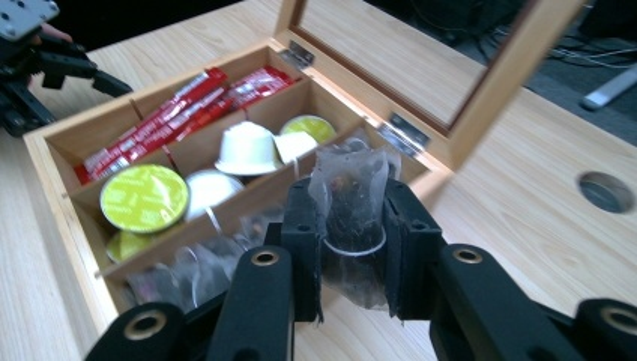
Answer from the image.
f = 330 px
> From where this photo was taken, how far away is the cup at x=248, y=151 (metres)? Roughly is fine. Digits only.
0.25
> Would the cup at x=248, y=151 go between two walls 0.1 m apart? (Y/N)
Y
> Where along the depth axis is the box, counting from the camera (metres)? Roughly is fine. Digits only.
0.28
